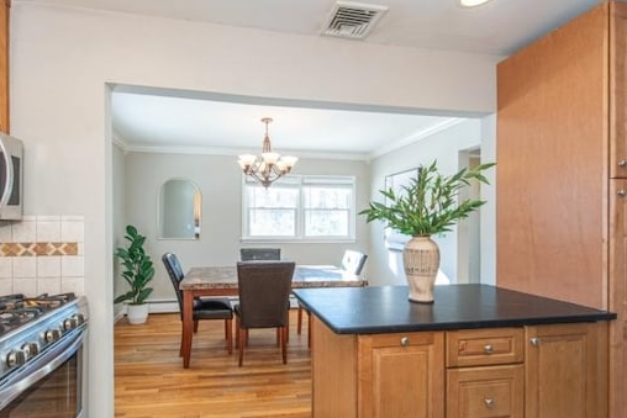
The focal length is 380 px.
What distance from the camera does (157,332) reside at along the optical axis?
446 centimetres

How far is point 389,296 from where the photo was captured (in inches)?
82.0

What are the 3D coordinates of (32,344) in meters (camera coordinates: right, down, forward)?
(-0.99, 0.48, 1.30)

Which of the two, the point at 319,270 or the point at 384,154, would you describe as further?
the point at 384,154

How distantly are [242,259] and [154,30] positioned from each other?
10.7 feet

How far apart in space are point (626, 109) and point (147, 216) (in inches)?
209

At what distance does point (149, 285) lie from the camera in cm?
542

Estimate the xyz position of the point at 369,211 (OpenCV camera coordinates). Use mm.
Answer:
(289, 15, 2004)

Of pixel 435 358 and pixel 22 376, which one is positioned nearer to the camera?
pixel 22 376

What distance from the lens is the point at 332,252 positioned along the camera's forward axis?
242 inches

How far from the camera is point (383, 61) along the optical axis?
2.35 metres

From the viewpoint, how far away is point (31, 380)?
1.30m

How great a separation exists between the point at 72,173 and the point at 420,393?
1.92m

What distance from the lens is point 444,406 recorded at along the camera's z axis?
1.52m

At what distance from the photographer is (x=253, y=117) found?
4.06 m

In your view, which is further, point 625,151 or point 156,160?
point 156,160

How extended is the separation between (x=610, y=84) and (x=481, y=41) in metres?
0.79

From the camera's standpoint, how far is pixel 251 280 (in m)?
3.29

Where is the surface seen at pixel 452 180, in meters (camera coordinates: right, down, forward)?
(0.70, -0.14, 1.97)

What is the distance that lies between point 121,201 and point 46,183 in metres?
3.51

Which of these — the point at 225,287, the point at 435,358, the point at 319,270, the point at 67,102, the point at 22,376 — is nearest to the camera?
the point at 22,376

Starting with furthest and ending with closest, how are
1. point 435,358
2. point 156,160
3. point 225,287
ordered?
point 156,160
point 225,287
point 435,358

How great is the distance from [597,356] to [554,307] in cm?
25
